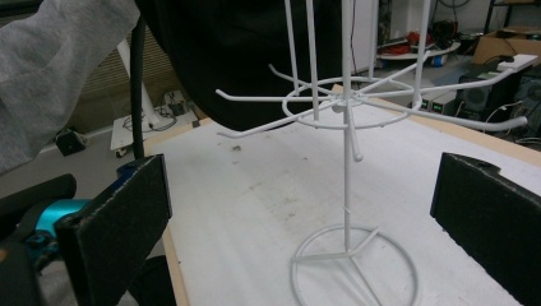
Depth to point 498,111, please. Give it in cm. 144
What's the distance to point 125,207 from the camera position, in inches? 3
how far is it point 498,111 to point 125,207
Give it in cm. 185
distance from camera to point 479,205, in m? 0.07
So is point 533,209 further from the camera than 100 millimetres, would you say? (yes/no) no
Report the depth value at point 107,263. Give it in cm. 6
